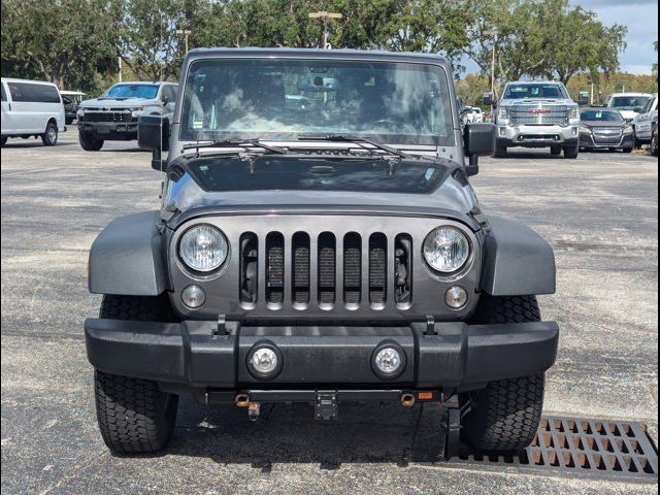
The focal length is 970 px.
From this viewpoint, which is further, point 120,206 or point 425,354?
point 120,206

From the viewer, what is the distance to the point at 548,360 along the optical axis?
12.2ft

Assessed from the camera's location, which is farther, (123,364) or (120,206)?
(120,206)

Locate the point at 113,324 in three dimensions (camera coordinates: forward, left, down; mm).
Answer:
(3672, 814, 289)

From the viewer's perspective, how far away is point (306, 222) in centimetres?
368

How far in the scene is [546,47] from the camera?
6875 cm

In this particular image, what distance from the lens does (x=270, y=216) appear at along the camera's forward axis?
368 cm

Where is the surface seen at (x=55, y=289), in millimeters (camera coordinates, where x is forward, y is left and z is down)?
(7523, 2122, 322)

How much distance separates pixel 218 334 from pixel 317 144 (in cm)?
169

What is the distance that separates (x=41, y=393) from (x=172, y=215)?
5.31 ft

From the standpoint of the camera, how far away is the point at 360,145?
4922 mm

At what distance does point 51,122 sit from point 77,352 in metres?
23.6

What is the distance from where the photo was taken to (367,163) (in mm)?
4625

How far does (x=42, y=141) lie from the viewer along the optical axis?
28.6 metres

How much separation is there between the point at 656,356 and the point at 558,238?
446 cm

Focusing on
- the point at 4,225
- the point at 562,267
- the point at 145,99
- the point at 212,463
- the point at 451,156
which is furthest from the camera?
the point at 145,99

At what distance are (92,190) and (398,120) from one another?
10.3 m

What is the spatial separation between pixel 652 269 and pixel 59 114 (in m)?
23.0

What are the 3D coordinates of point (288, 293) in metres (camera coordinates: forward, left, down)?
(3.65, 0.16, 0.17)

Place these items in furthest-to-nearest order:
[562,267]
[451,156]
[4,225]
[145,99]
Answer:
1. [145,99]
2. [4,225]
3. [562,267]
4. [451,156]

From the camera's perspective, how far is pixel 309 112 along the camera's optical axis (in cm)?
515

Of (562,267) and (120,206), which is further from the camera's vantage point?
(120,206)

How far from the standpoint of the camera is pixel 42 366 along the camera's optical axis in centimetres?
547
